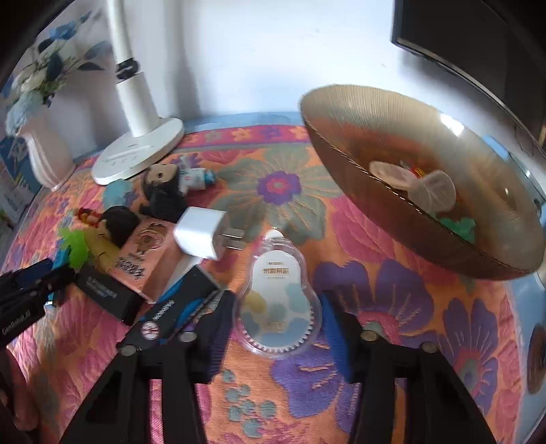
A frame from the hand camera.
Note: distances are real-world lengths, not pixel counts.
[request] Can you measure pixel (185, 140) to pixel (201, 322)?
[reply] About 0.252 metres
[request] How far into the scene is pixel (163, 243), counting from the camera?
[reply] About 0.129 metres
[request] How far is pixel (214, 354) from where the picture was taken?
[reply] About 0.073 metres
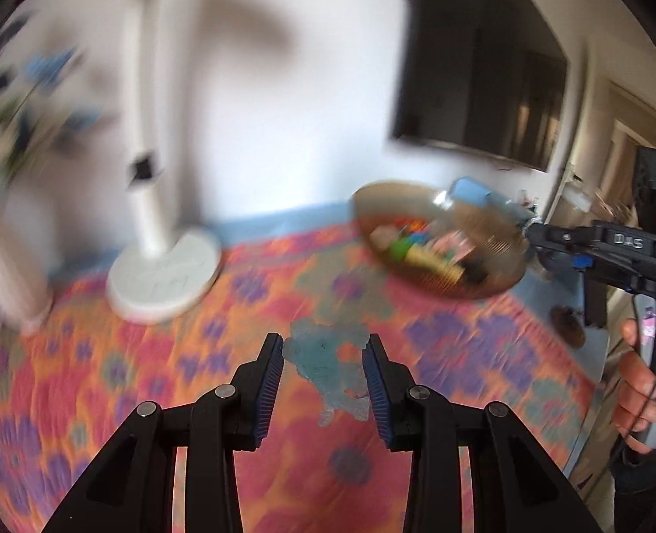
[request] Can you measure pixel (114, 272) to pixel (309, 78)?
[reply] About 0.401 metres
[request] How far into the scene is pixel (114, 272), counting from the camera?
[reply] About 0.267 metres
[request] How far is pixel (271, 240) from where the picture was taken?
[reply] About 0.377 metres
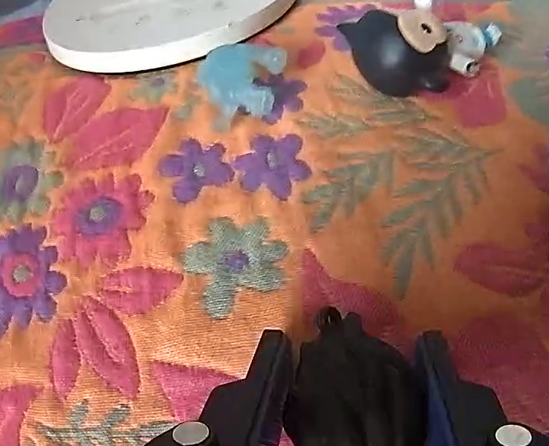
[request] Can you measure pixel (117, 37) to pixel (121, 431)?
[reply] About 0.184 metres
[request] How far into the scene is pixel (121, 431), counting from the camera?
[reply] About 0.120 metres
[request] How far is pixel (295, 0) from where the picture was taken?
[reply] About 0.254 metres
